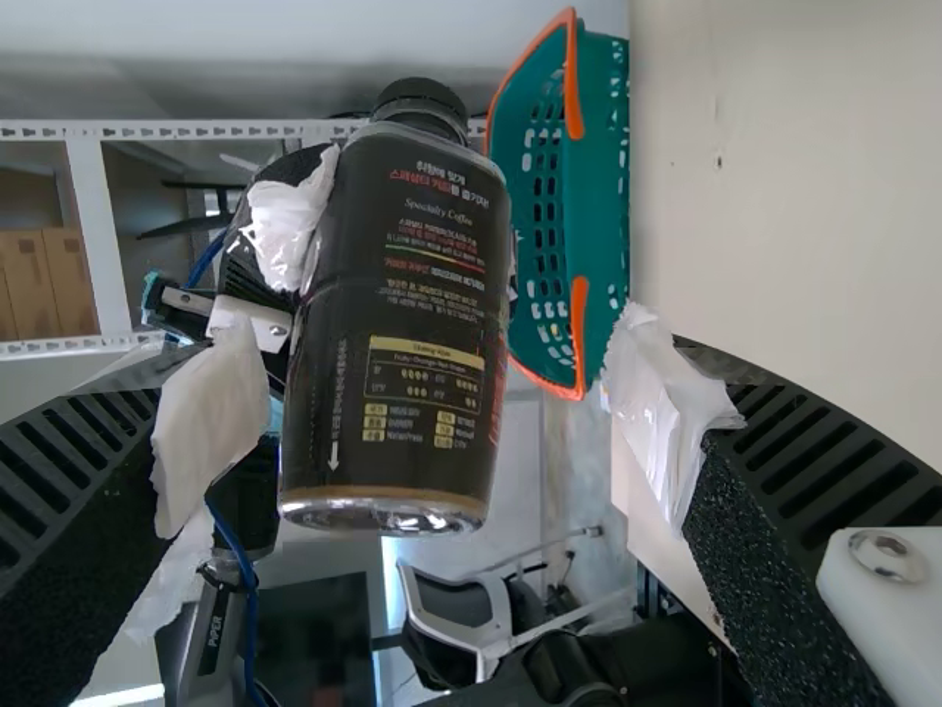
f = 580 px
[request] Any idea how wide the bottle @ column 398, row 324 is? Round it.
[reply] Roughly 0.06 m.
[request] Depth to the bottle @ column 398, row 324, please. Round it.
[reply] Roughly 0.16 m.
